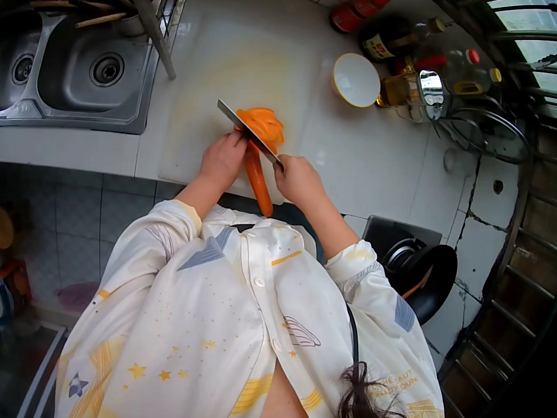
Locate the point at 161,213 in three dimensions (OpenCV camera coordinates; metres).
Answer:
(-0.157, 0.005, 0.327)

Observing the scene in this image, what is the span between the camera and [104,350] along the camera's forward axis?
0.150 m

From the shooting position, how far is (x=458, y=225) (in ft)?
2.730

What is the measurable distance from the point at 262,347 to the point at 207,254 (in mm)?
120

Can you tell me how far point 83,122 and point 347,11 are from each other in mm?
671

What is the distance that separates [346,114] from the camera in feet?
2.060

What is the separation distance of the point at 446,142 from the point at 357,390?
2.774 feet

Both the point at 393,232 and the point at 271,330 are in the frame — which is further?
the point at 393,232

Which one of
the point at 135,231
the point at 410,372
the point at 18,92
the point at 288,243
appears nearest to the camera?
the point at 410,372

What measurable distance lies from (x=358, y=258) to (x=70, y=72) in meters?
0.830

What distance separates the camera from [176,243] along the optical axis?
0.327m

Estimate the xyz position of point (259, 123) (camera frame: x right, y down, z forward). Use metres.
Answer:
(-0.036, -0.178, 0.527)

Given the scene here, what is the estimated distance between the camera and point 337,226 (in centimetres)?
42.2

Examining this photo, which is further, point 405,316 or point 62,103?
point 62,103

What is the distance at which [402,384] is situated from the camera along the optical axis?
8.10 inches

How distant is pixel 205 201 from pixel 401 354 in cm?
37.1

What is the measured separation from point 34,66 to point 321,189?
2.378 ft

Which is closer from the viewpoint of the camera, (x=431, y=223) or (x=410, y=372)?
(x=410, y=372)

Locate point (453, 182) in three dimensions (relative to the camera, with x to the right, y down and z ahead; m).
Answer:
(0.656, -0.104, 0.803)

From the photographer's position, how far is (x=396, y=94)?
0.576 meters

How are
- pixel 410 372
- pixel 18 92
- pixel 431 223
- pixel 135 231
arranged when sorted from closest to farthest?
pixel 410 372 → pixel 135 231 → pixel 18 92 → pixel 431 223

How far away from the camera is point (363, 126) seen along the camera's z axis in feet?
2.131

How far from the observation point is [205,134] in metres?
0.521
